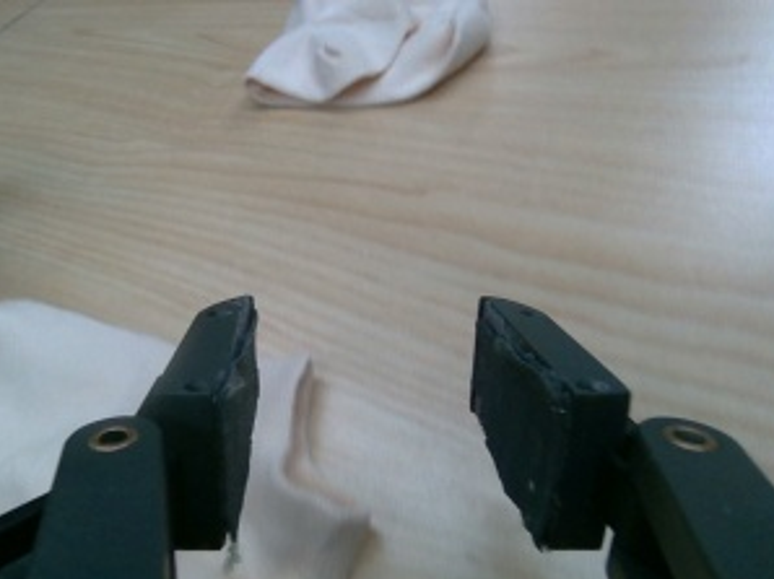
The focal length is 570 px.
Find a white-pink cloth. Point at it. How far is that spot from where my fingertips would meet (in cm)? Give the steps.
Where the fingertips would meet: pixel (365, 354), depth ≈ 11.2 cm
White-pink cloth: pixel (362, 53), depth ≈ 24.6 cm
Ahead = object depth − fingertip depth = 24.6 − 11.2 = 13.4 cm
Right of the fingertips ≈ 1.0 cm
Down from the fingertips ≈ -12.2 cm
Straight-line distance = √(ahead² + right² + down²) = √(13.4² + 1.0² + (-12.2)²) = 18.1 cm
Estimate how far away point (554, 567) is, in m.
0.123
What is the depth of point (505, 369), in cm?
8.7
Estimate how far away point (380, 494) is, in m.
0.143
